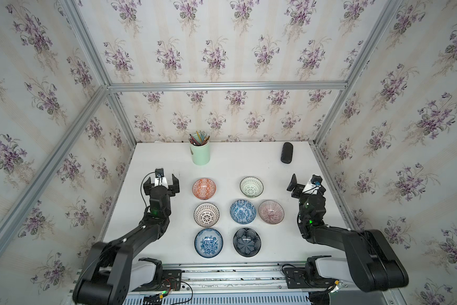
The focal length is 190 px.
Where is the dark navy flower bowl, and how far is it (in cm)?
(247, 243), 82.6 cm
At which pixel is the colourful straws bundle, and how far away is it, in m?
(200, 138), 1.072 m
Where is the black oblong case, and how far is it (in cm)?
(287, 149), 118.3 cm
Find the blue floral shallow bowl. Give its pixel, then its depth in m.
(208, 243), 0.833 m
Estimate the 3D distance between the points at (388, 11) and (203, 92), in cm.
81.0
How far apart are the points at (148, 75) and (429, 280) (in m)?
1.35
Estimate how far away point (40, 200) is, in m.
0.62
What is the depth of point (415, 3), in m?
0.67
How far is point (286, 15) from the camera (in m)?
0.78
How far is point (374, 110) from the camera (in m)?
0.84
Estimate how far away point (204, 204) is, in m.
0.91
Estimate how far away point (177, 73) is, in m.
0.95
